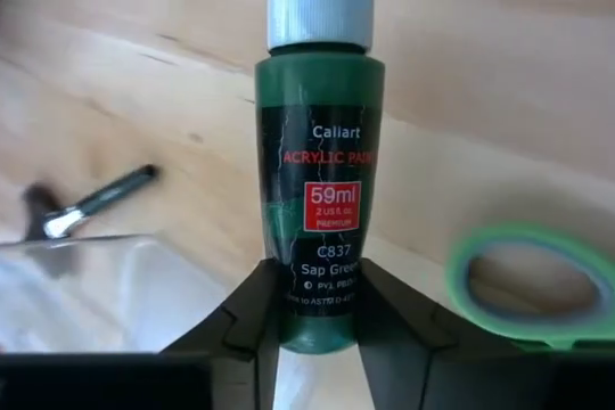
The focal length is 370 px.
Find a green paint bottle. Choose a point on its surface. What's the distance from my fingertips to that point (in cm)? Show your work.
Where the fingertips would meet: pixel (317, 273), depth ≈ 11.0 cm
Green paint bottle: pixel (320, 205), depth ≈ 8.8 cm
Ahead = object depth − fingertip depth = 8.8 − 11.0 = -2.2 cm
Right of the fingertips ≈ -0.1 cm
Down from the fingertips ≈ -2.0 cm
Total distance = √(ahead² + right² + down²) = √((-2.2)² + (-0.1)² + (-2.0)²) = 3.0 cm
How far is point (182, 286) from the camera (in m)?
0.214
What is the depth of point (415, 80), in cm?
13.6
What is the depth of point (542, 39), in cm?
11.5
